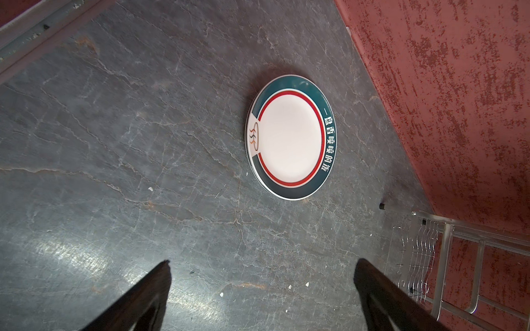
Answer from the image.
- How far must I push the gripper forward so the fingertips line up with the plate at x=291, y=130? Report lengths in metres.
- Around 0.271 m to go.
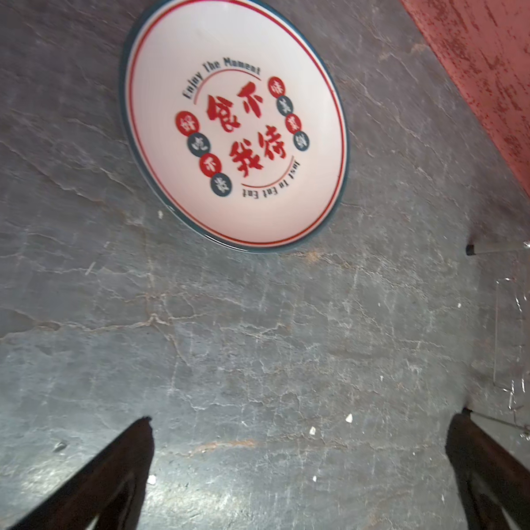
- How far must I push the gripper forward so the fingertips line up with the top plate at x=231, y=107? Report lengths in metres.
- Around 0.220 m to go.
